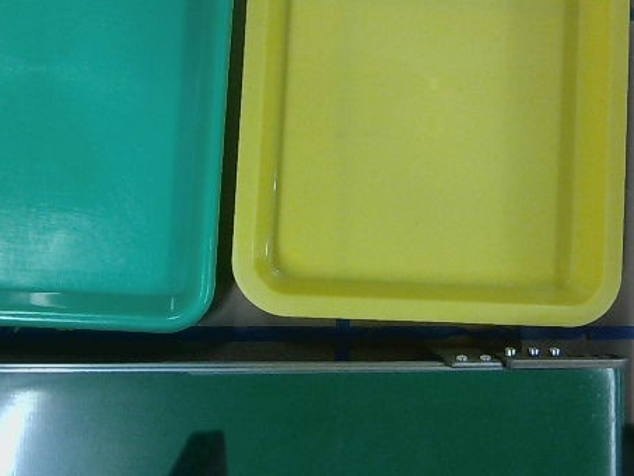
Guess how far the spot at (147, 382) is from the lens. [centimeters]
38.6 centimeters

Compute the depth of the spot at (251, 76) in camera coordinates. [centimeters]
42.3 centimeters

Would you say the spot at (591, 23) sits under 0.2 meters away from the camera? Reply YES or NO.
NO

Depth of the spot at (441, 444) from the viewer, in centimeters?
39.1 centimeters

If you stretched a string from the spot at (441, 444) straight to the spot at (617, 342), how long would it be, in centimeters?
16.8 centimeters

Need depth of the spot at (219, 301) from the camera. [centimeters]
45.1 centimeters

